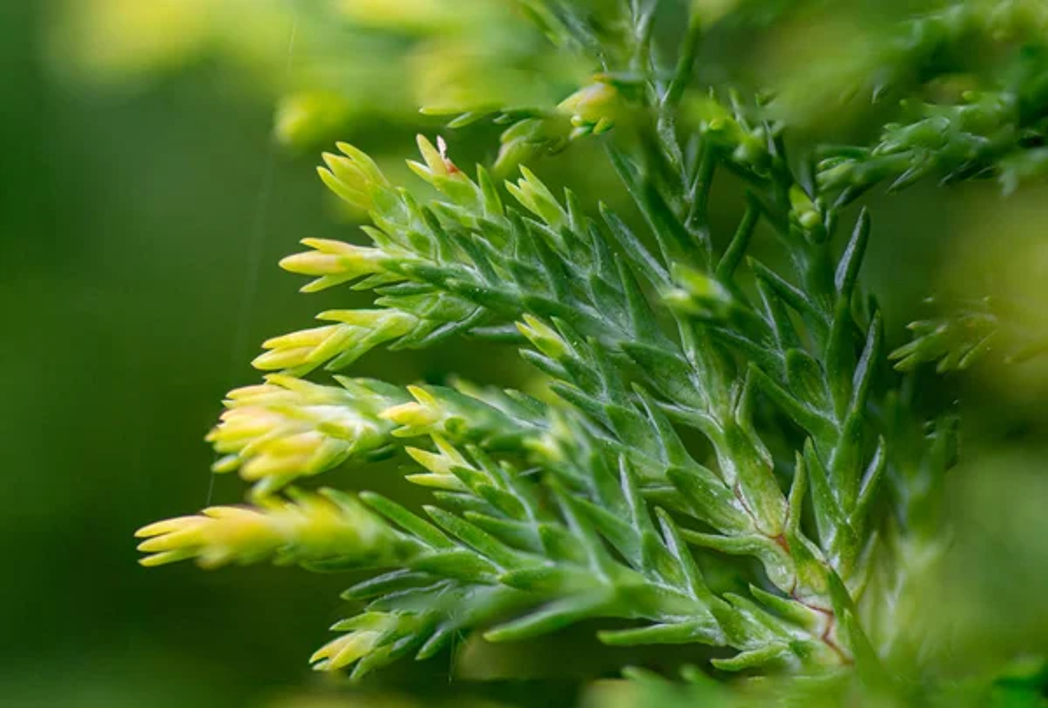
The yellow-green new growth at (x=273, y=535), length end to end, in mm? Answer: About 14 mm, I think.
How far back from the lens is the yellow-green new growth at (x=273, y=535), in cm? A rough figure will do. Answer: The yellow-green new growth at (x=273, y=535) sits about 6 cm away.
